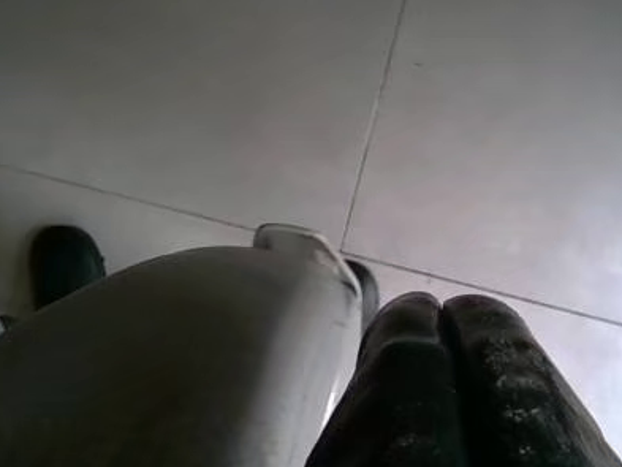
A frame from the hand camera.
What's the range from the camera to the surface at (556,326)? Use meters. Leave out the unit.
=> 0.609
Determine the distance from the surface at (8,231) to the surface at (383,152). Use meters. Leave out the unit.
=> 0.378
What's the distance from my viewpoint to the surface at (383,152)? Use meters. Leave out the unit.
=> 0.621
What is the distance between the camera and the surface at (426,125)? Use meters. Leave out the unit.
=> 0.616
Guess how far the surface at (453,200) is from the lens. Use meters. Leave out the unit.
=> 0.614
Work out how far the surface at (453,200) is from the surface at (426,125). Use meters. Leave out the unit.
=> 0.076
